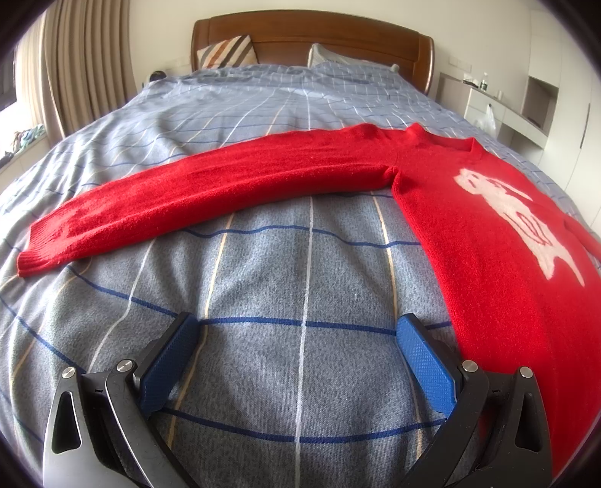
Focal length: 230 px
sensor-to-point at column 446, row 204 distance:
0.16 m.
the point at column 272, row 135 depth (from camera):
0.22 m.
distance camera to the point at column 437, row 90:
1.43 m.
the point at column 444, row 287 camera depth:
0.10 m.
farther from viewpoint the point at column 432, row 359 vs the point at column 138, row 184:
The point at column 138, row 184.
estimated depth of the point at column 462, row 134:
0.42 m.
